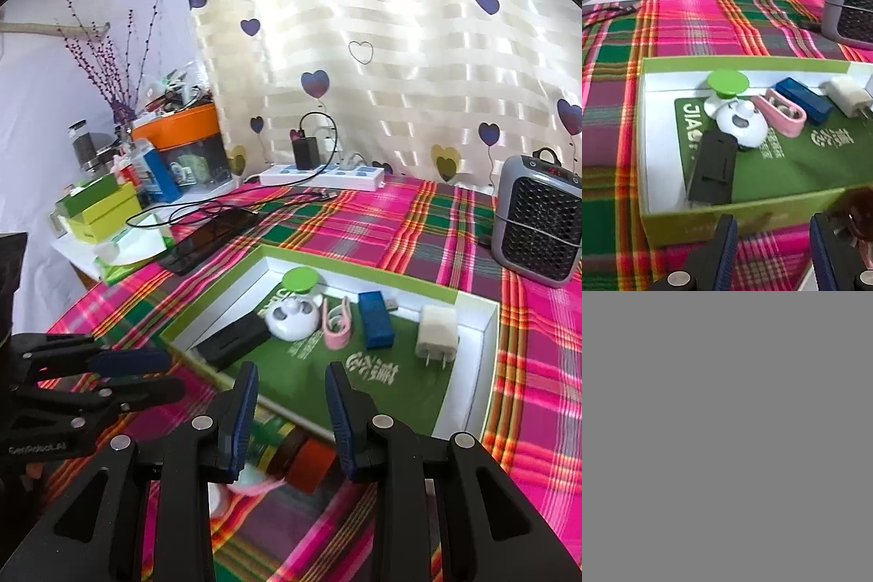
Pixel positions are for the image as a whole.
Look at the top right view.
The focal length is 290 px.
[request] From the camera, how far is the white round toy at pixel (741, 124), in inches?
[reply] It's roughly 8.0 inches from the lens.
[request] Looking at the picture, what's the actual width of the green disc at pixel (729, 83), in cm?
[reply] 3.2 centimeters wide.
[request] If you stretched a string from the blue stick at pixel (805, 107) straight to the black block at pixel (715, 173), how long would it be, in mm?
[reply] Around 114 millimeters, point to point.
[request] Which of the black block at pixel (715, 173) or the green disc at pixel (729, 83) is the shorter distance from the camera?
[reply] It looks like the black block is nearer.
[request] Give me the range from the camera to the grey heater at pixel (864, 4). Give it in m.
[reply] The depth is 0.351 meters.
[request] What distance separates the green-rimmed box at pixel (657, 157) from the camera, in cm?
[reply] The camera is 19.1 centimeters from the green-rimmed box at pixel (657, 157).
